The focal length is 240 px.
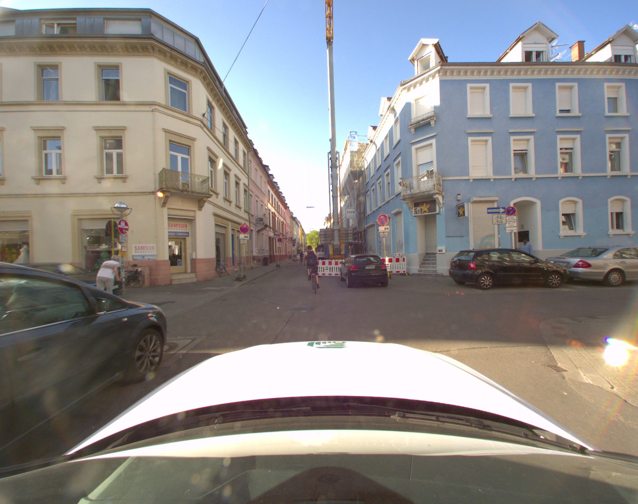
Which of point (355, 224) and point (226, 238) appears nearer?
point (226, 238)

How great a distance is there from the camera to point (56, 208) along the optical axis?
11.9m

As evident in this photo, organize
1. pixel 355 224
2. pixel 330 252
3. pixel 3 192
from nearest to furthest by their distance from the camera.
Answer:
pixel 3 192 → pixel 330 252 → pixel 355 224

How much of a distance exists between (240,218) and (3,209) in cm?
1228

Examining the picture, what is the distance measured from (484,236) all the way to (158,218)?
1693 cm

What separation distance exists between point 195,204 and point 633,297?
17372 millimetres

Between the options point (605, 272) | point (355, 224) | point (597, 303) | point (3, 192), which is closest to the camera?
point (597, 303)

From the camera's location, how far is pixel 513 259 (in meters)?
8.47

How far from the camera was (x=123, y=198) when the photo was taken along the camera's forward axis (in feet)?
39.2

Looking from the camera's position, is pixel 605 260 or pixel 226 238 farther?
pixel 226 238

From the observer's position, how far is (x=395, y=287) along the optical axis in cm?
1009

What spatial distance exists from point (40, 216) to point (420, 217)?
19.9 metres

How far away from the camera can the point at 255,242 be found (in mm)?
25702

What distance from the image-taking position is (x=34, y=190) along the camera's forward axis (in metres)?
11.8

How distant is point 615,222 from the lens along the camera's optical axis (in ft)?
44.5

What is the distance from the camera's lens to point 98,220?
12.1m

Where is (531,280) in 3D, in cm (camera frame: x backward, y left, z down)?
(-841, -731, 103)

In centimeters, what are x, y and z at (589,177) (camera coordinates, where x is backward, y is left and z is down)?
(-1295, -1441, -390)

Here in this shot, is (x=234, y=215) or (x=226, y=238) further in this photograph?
(x=234, y=215)

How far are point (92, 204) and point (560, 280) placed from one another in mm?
20455

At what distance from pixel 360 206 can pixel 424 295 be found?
2256cm

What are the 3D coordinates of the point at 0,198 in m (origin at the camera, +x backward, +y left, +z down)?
(-11.70, 15.86, -2.53)

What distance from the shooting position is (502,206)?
12.8m
